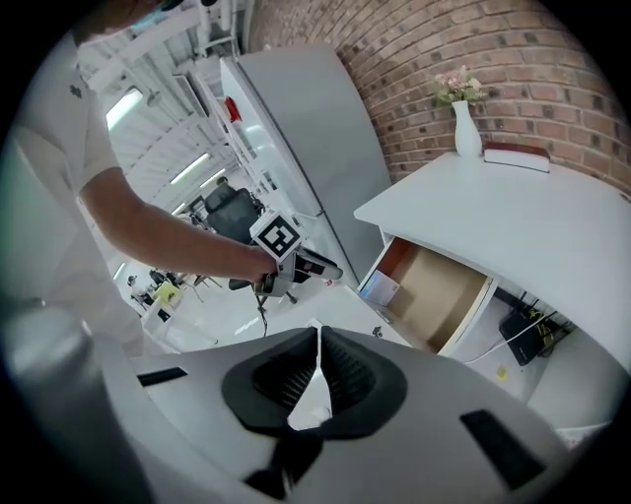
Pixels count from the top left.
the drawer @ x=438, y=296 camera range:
35.2 cm
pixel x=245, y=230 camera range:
143.7 cm
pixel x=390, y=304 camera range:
46.2 cm
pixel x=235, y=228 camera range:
141.5 cm
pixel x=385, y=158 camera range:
85.6 cm
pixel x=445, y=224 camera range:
23.2 cm
